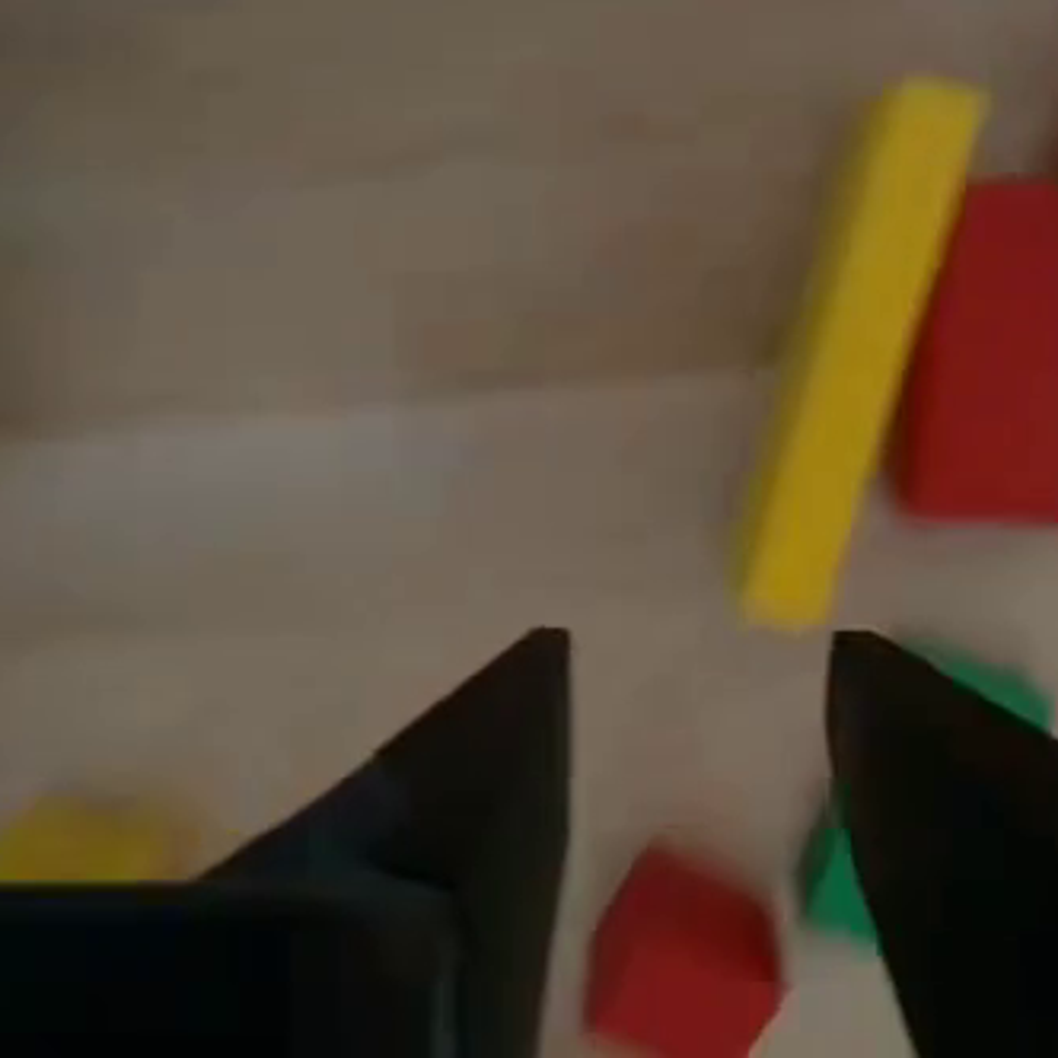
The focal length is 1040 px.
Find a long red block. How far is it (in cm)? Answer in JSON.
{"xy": [989, 438], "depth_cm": 17.9}
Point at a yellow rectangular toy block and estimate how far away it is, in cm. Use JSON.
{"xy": [903, 180], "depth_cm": 15.8}
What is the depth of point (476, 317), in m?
0.197
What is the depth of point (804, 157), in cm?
18.7
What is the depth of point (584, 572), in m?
0.207
